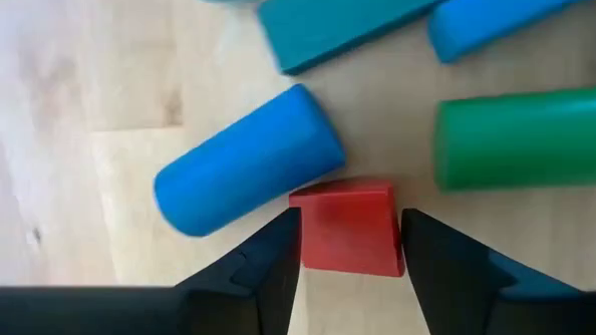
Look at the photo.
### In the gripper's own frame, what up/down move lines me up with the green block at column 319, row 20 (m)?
0.065 m up

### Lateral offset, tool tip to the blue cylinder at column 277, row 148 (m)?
0.024 m left

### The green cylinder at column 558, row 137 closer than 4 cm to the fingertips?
no

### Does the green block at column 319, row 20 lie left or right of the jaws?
left

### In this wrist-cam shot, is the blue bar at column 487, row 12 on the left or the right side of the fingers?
right

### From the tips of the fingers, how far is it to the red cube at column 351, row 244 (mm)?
6 mm

